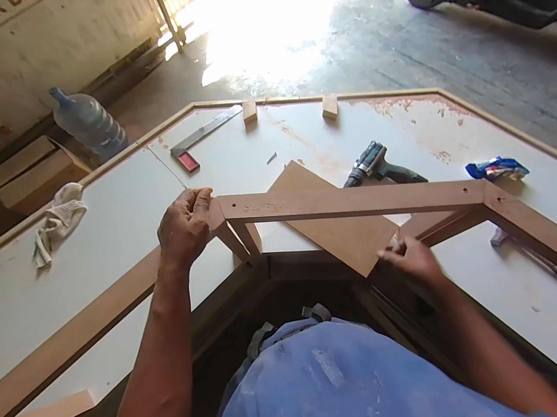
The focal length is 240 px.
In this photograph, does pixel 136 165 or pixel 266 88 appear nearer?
pixel 136 165

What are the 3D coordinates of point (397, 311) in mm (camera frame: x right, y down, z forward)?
(601, 521, 1214)

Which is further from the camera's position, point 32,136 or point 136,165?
point 32,136

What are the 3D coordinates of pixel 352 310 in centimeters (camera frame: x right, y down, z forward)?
(40.3, 55.4, 131.0)

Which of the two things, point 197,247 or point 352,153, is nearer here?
point 197,247

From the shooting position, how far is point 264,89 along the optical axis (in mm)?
2133

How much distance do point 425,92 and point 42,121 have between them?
252.9 centimetres

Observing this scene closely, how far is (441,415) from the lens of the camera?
20.3 cm

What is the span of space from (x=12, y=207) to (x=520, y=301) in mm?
2379

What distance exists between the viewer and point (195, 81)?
2.166 m

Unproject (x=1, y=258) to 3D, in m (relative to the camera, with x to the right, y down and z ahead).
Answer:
(-0.845, 0.153, 0.734)

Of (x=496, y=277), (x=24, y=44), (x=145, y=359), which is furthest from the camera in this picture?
(x=24, y=44)

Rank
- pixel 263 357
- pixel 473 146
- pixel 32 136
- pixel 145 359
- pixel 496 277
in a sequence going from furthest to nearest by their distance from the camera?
pixel 32 136 → pixel 473 146 → pixel 496 277 → pixel 263 357 → pixel 145 359

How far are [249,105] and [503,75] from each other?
239.8cm

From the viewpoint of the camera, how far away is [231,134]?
85.8 centimetres

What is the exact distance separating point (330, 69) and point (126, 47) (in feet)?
5.927

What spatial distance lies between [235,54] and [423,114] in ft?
7.088

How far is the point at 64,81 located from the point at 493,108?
3410 millimetres

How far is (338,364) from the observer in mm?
286

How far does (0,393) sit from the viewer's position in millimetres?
344

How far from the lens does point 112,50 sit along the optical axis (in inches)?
79.48

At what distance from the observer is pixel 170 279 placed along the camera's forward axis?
0.322 meters

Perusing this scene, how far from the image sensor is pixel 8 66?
1553mm
